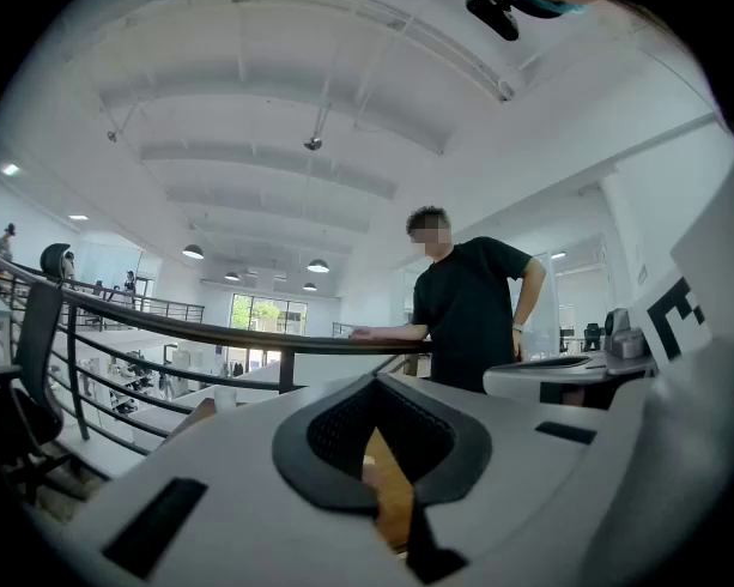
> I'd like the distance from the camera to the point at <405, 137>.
1.936 m, roughly.
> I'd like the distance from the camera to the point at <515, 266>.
0.577 m, roughly.
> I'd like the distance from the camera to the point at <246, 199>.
3.230 m, roughly.
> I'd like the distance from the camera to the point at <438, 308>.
0.813 m, roughly.
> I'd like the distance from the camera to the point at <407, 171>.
2.834 m, roughly.
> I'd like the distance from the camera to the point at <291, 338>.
0.753 m, roughly.
